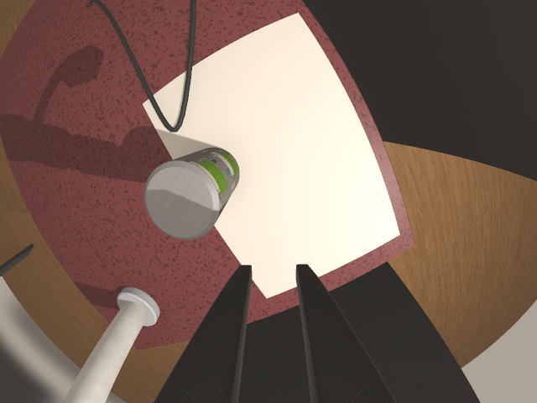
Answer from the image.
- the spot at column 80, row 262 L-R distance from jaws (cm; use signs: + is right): -39.1
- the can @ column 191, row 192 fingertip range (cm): 8.2
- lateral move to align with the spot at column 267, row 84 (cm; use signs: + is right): -0.8
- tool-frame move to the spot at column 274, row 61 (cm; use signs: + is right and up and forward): (+0.2, +17.8, +14.8)
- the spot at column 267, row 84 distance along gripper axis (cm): 14.8
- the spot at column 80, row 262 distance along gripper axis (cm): 15.0
